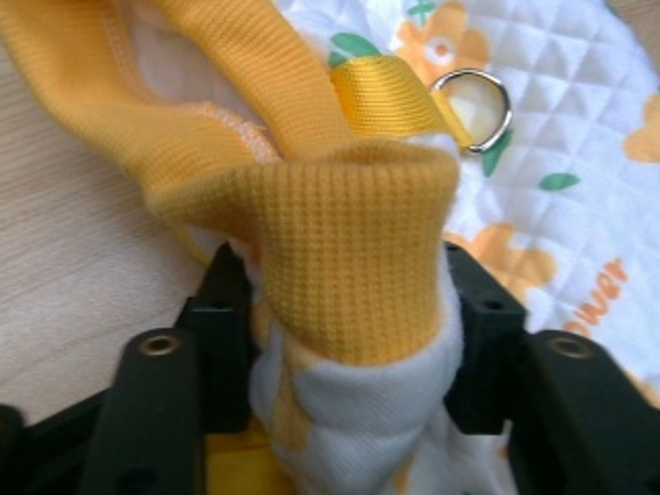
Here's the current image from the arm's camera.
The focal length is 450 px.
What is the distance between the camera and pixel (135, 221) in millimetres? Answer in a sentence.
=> Along the camera's viewing axis, pixel (135, 221) is 112 mm out.
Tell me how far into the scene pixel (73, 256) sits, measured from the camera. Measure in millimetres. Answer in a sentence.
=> In this image, the depth of pixel (73, 256) is roughly 105 mm.
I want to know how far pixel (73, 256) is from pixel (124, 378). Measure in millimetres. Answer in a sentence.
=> Taking depth into account, pixel (73, 256) and pixel (124, 378) are 60 mm apart.
